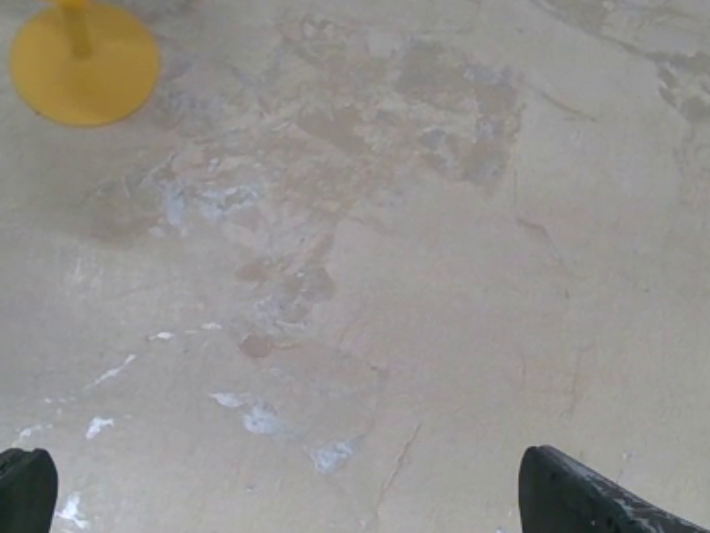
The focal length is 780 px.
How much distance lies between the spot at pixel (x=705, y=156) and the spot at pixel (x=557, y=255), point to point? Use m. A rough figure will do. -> roughly 0.12 metres
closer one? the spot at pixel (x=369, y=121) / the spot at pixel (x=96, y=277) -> the spot at pixel (x=96, y=277)
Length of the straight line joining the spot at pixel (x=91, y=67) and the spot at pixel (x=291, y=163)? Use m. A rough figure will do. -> roughly 0.11 metres
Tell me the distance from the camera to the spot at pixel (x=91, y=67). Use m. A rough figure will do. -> roughly 0.40 metres
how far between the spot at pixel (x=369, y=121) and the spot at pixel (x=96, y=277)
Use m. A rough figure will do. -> roughly 0.16 metres
